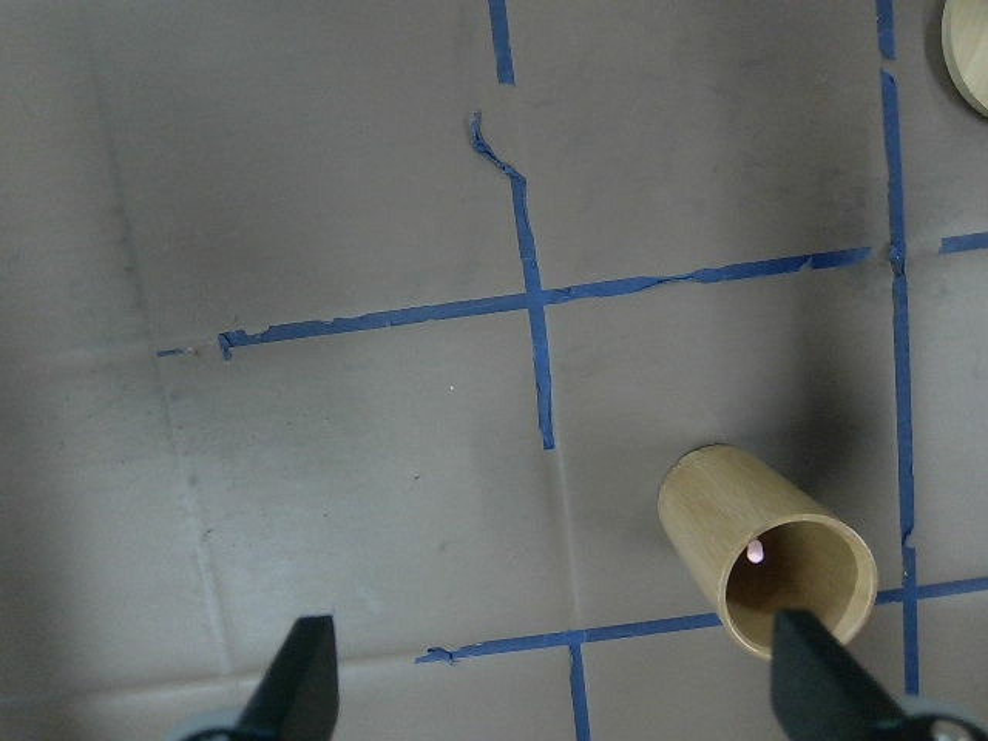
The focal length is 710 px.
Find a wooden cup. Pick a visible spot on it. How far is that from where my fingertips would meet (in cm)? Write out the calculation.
Where the fingertips would meet: pixel (551, 633), depth ≈ 16.0 cm
Wooden cup: pixel (721, 500), depth ≈ 40.1 cm
Forward = object depth - fingertip depth = 40.1 - 16.0 = 24.1 cm
Right of the fingertips ≈ 11.2 cm
Down from the fingertips ≈ 1.6 cm
Total distance = sqrt(forward^2 + right^2 + down^2) = sqrt(24.1^2 + 11.2^2 + 1.6^2) = 26.6 cm
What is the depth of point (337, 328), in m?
0.465
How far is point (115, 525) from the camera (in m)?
0.486
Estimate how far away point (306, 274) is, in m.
0.459
